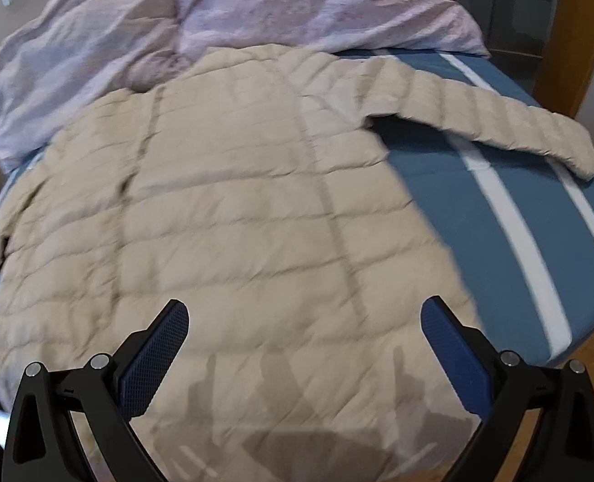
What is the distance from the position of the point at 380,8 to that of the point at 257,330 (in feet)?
1.613

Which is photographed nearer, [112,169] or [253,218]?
[253,218]

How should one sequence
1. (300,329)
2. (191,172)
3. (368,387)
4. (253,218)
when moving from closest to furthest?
1. (368,387)
2. (300,329)
3. (253,218)
4. (191,172)

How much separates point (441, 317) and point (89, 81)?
65.5 cm

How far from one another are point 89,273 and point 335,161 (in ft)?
0.776

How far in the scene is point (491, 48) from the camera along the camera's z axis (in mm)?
815

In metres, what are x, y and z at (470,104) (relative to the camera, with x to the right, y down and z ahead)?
(0.209, -0.162, 0.262)

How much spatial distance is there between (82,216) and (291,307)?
0.242 m

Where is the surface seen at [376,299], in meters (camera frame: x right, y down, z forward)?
(0.048, 0.036, 0.164)

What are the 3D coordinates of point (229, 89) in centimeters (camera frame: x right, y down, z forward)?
(-9.5, -20.8, 33.9)

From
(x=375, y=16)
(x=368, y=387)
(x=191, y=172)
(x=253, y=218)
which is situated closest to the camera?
(x=368, y=387)

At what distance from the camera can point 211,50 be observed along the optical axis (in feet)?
1.253

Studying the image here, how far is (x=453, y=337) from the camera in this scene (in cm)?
7.9

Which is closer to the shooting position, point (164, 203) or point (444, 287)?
point (444, 287)

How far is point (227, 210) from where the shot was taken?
0.213 meters

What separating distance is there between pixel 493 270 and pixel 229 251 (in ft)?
0.657

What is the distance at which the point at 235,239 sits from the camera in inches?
7.78

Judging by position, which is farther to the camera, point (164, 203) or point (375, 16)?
point (375, 16)

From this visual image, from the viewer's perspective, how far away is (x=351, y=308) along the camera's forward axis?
0.164 m

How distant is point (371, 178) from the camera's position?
21.8 cm

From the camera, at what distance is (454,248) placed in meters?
0.194

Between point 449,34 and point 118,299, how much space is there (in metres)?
0.633

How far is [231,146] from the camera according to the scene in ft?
0.836
